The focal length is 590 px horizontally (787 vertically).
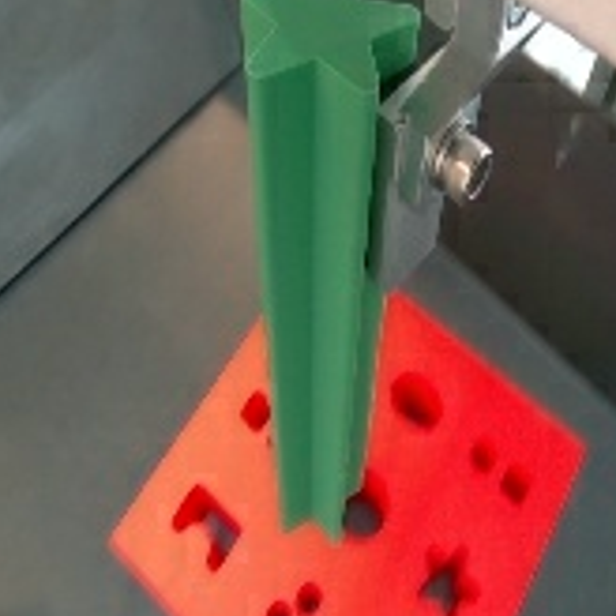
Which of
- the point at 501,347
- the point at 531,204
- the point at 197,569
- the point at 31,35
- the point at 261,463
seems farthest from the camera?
the point at 31,35

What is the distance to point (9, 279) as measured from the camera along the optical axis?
1.685 feet

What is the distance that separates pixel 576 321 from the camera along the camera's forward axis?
0.45 meters

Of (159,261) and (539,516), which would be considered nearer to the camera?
(539,516)

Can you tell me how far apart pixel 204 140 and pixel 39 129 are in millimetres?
145

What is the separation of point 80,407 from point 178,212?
0.16 metres

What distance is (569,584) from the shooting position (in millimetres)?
407

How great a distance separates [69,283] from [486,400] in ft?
1.17

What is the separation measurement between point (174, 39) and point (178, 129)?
6.4 centimetres

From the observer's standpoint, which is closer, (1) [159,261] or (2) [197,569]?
(2) [197,569]

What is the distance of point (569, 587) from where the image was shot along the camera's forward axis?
0.41m

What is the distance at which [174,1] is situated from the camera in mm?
570

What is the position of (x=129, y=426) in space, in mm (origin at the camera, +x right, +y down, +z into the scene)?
(-140, 70, 465)

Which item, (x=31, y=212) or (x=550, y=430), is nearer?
(x=550, y=430)

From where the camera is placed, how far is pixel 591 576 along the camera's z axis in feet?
1.34

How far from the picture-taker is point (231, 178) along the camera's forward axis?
1.819 feet

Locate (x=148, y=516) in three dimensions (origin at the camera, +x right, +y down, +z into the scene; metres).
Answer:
(-0.105, 0.103, 0.388)

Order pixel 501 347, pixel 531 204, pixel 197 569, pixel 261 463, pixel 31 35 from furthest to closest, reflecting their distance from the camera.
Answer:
1. pixel 31 35
2. pixel 501 347
3. pixel 531 204
4. pixel 261 463
5. pixel 197 569

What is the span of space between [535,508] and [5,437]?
0.40 metres

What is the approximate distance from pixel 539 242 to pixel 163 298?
1.015ft

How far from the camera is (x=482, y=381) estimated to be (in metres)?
0.41

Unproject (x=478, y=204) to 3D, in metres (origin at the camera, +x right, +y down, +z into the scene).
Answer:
(0.139, -0.063, 0.472)

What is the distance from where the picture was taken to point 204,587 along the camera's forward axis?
369 millimetres
